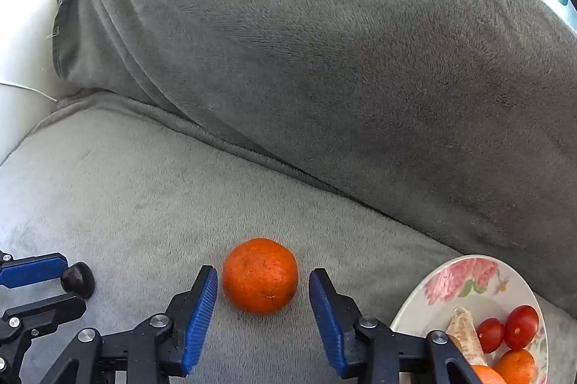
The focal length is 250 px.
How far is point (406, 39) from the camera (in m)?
0.076
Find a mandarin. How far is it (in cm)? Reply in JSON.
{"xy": [260, 275], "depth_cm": 11.6}
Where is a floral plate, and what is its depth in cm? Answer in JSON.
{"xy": [459, 283], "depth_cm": 11.6}
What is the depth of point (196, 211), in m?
0.173
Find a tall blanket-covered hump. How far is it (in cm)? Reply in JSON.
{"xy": [341, 75], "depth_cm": 10.8}
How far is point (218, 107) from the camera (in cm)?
18.0
